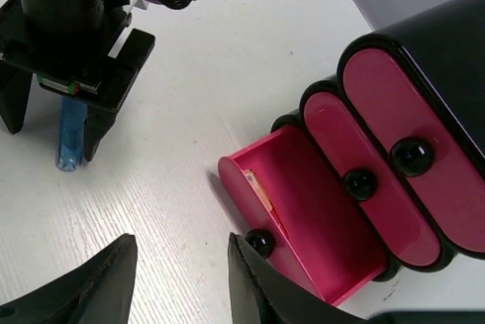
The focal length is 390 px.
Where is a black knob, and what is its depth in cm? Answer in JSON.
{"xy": [412, 153], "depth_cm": 28.0}
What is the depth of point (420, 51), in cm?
28.0
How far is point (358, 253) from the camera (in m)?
0.40
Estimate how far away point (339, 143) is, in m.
0.35
